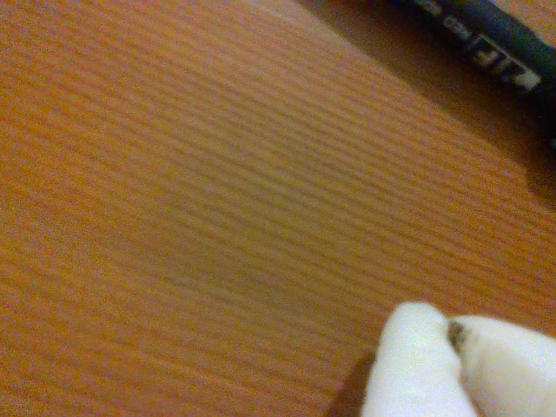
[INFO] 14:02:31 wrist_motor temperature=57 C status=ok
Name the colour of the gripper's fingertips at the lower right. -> white
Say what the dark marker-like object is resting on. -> a wood-grain surface
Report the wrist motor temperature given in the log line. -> 57 C
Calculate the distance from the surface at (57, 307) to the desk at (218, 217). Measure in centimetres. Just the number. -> 5.6
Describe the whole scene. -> A blurry close-up shows a brownish-orange surface with fine wood grain running across it. A dark, pen-like object with pale lettering lies at the top right, partly out of view. Two white gripper fingertips meet at the bottom right, with a small dark bit between them.
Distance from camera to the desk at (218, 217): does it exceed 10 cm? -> no
